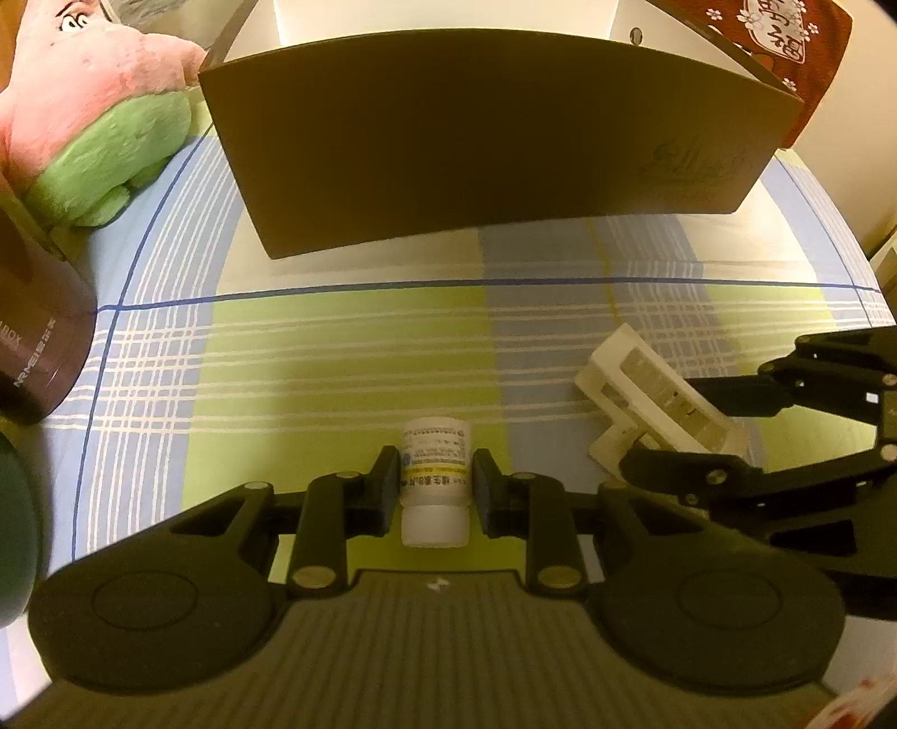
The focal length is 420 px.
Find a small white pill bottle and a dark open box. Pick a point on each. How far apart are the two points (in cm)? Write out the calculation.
Small white pill bottle: pixel (434, 448), depth ≈ 14.4 cm
Dark open box: pixel (477, 157), depth ≈ 18.3 cm
Difference across the image ≈ 12.9 cm
Depth difference = 18.3 - 14.4 = 3.9 cm
Total distance = sqrt(difference across the image^2 + depth difference^2) = sqrt(12.9^2 + 3.9^2) = 13.5 cm
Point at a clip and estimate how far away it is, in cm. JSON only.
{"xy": [644, 386], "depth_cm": 16.8}
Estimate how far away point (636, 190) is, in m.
0.223
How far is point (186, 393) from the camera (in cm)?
18.0
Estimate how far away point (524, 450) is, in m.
0.176
